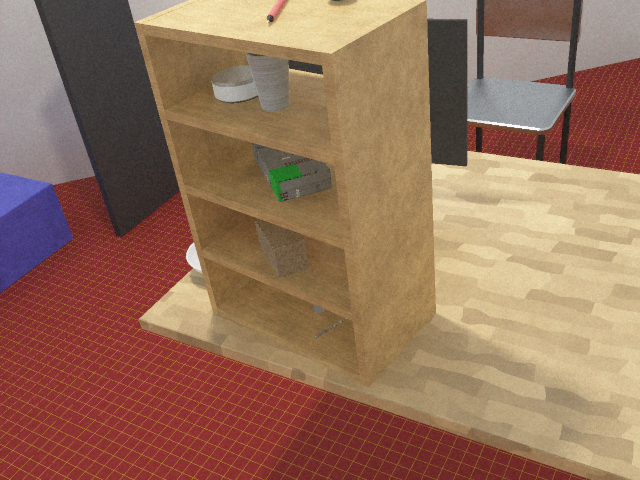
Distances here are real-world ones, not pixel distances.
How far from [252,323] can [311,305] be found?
4.80 inches

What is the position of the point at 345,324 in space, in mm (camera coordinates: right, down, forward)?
(49, 161, 1309)

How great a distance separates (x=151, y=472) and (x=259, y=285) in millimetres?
924

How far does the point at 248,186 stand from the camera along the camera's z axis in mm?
1199

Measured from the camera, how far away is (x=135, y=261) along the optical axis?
2966mm

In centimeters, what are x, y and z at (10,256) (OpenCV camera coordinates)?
(-130.3, 6.9, 289.6)

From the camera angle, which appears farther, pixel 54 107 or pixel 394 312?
pixel 54 107

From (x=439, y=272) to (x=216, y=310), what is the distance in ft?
1.533

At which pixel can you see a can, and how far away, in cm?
[234,85], 111.7 cm

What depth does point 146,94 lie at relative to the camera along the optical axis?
3096 mm

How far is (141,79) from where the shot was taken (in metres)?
3.051

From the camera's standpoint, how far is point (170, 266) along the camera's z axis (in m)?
2.904

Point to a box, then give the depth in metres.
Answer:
[291, 173], 1.142 metres

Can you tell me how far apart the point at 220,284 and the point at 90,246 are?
6.287 ft

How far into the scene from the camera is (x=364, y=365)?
1168 mm

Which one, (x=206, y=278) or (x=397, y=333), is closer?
(x=397, y=333)

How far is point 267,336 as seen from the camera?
4.354 ft

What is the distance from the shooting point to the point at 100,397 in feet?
7.613

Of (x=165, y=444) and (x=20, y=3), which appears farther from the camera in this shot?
(x=20, y=3)
